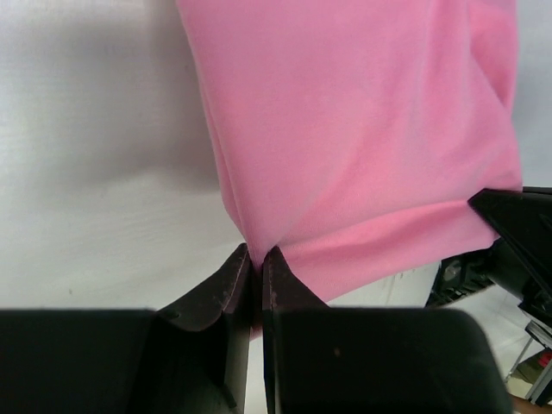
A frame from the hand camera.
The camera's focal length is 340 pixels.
Question: Taking 9 centimeters as the threshold, is pixel (49, 281) beyond it from the camera? Format: JSON
Answer: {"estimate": true}

Question: Pixel (253, 375): how much farther than pixel (453, 228)? (Unit: centimetres) Format: JSON
Answer: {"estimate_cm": 12.0}

Question: What distance separates pixel (467, 152) from the camera? (Unit: centimetres) Format: JSON
Answer: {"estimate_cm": 20.2}

Question: Estimate how far from the lens pixel (397, 212) is. (Unit: centimetres) Format: JSON
Answer: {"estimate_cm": 18.9}

Question: What's the depth to pixel (332, 164)? (Unit: centimetres) Format: JSON
Answer: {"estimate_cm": 16.5}

Question: Is the separation between pixel (339, 19) and the camera under 8 centimeters? Format: JSON
Answer: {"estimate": false}

